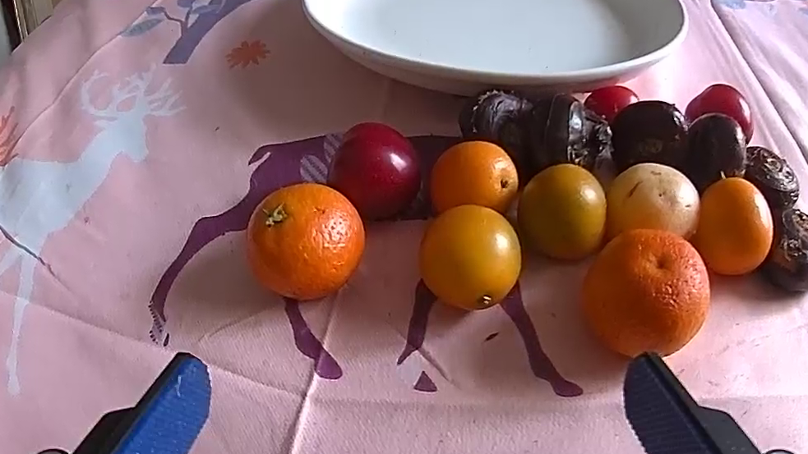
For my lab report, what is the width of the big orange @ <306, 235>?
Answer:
44 mm
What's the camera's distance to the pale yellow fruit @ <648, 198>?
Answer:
183 mm
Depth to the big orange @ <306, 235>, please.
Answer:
175 mm
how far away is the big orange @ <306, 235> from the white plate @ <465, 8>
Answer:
235 mm
